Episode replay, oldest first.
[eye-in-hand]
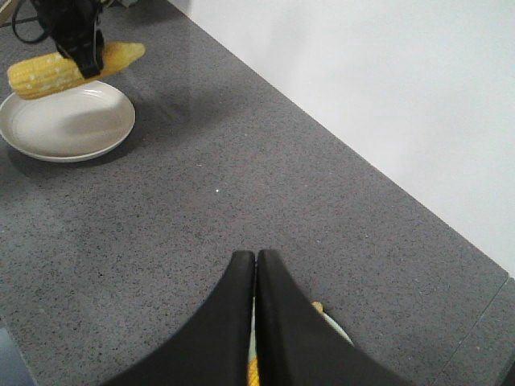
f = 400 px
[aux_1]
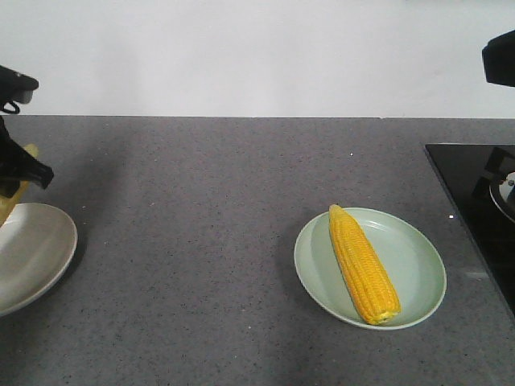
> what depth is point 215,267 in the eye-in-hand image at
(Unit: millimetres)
525 mm
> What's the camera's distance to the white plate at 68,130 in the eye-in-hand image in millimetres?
625 mm
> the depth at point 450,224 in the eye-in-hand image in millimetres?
662 mm
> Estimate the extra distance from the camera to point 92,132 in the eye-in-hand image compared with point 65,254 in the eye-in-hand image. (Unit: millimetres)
136 mm
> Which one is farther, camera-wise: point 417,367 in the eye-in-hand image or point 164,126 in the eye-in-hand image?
point 164,126 in the eye-in-hand image
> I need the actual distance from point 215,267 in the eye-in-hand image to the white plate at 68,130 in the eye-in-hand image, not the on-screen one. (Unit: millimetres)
323 mm
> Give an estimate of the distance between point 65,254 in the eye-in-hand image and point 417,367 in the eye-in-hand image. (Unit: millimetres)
451 mm
